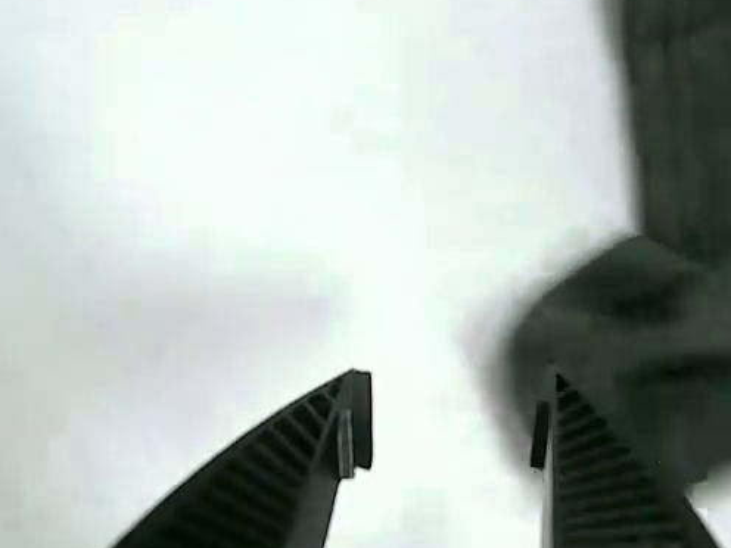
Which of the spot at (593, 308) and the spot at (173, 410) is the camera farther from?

spot at (173, 410)

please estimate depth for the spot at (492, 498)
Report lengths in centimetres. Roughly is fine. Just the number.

21

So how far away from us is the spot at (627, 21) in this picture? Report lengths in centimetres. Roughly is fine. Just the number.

18

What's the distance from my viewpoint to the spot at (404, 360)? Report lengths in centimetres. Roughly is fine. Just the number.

20

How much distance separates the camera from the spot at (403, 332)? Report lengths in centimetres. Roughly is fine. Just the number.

20

